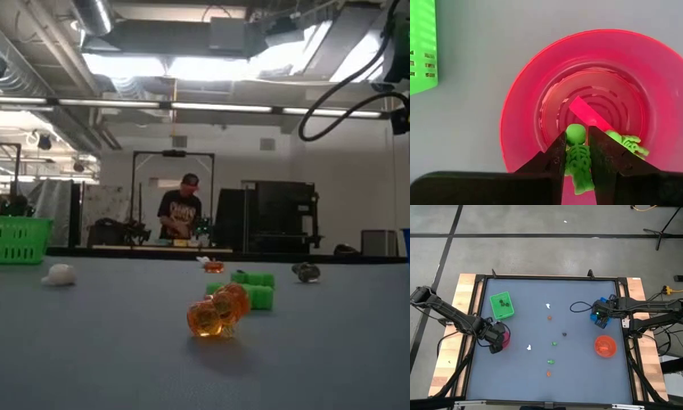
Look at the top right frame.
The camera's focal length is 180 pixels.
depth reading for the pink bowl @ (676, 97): 4.3 in
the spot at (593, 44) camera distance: 4.4 in
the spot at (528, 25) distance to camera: 5.7 in
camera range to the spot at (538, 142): 5.6 in
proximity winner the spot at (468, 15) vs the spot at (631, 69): The spot at (631, 69)
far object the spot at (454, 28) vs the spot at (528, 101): The spot at (454, 28)
